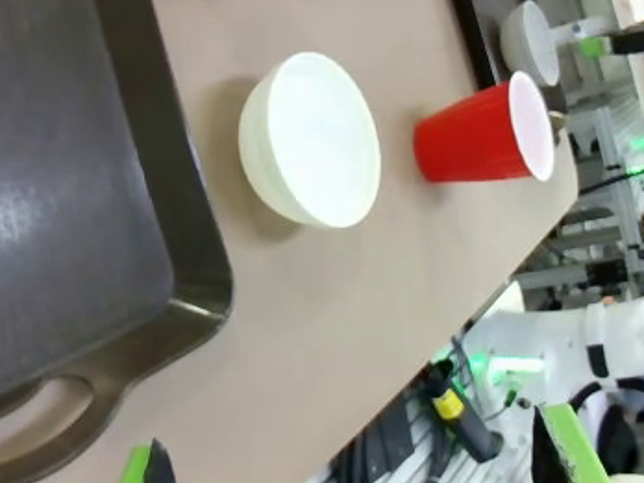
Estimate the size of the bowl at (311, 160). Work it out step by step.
Real size: about 11.1 cm
Edges: (309, 52), (309, 224)
Size in pixels = 224 - 52 = 172 px
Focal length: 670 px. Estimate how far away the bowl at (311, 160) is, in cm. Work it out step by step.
Distance = focal length * real size / size in pixels = 670 * 11.1 / 172 = 43.2 cm
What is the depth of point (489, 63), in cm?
73.9
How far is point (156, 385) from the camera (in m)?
0.35
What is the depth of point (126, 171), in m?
0.36
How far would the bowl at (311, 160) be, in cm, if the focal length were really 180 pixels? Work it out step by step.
Distance = focal length * real size / size in pixels = 180 * 11.1 / 172 = 11.6 cm
